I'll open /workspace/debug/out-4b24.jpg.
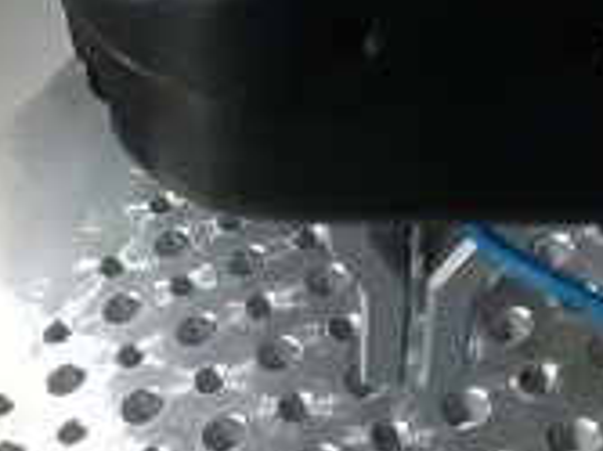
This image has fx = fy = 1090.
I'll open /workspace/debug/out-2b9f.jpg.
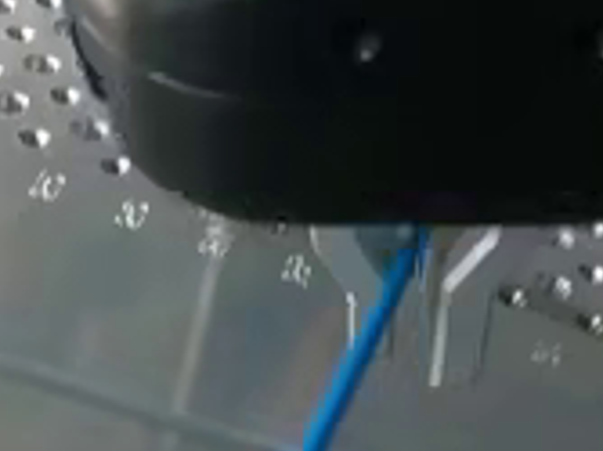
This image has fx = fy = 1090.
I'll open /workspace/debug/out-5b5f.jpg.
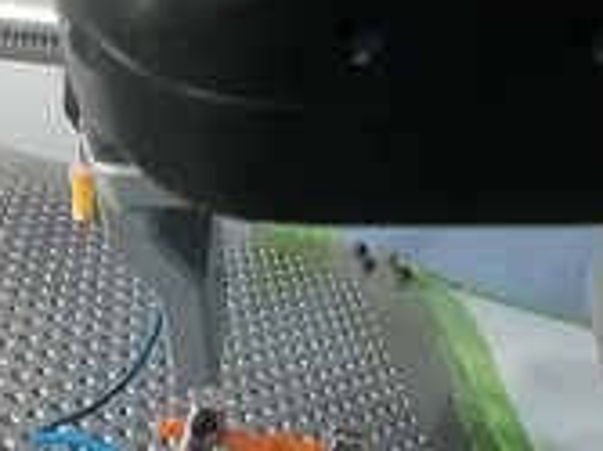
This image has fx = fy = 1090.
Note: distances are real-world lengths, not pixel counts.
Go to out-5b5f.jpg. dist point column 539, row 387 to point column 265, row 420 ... 242 mm
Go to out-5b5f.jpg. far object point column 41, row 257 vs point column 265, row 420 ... point column 41, row 257
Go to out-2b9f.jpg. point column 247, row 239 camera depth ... 254 mm
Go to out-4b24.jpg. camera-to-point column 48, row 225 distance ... 261 mm
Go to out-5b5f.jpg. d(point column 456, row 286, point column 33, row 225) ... 352 mm
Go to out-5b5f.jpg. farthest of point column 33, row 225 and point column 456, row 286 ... point column 456, row 286
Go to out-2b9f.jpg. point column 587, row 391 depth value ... 241 mm
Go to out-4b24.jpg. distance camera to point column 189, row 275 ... 235 mm
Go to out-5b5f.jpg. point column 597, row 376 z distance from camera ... 779 mm
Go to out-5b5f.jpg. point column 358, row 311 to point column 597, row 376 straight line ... 187 mm
